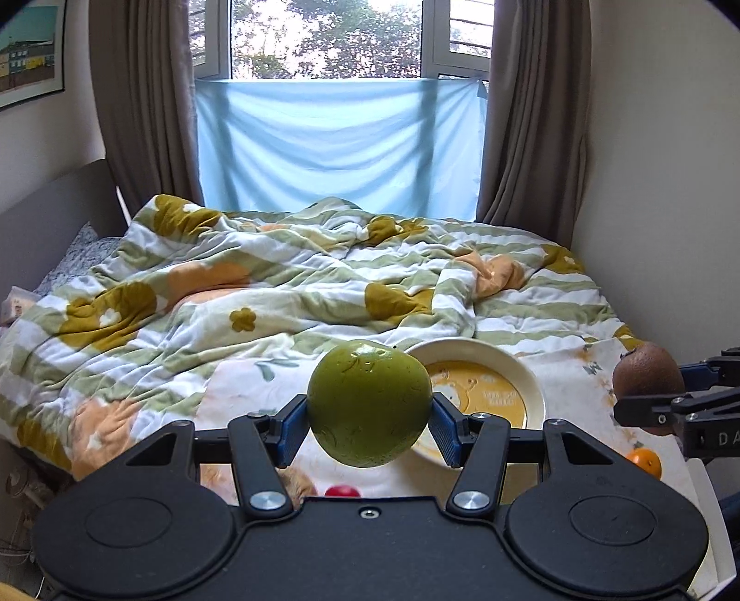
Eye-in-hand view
quick q: pixel x=176, y=475 farther from cam than pixel x=198, y=92? Return a boolean.
false
distance from camera to pixel x=453, y=577?
4.2 cm
6 cm — is pixel x=562, y=445 closer than that to the camera? Return a boolean.
false
Tell me how far into the scene pixel x=346, y=192 sits, measured from the camera.
146.1 cm
What's the range from the camera to pixel x=446, y=356?
44.2 cm
Find the depth of pixel x=495, y=160.
124.0 cm
